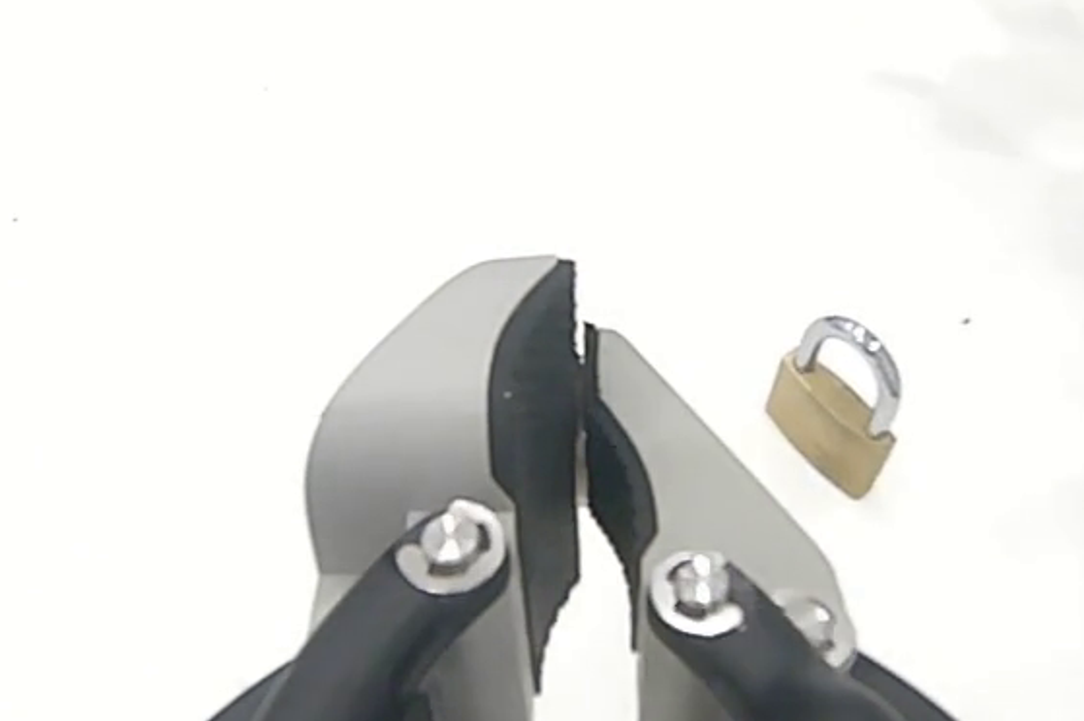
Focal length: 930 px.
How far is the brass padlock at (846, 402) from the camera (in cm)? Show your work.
Physical span: about 4.2 cm
Edges: (787, 355), (894, 441)
Span in the image = sqrt((894 - 787)^2 + (441 - 355)^2) = 137 px
Distance from the camera = focal length * physical span / span in the image = 930 * 4.2 / 137 = 28.5 cm
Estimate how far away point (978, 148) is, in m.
0.413
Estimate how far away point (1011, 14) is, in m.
0.474
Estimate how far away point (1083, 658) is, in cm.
27.6
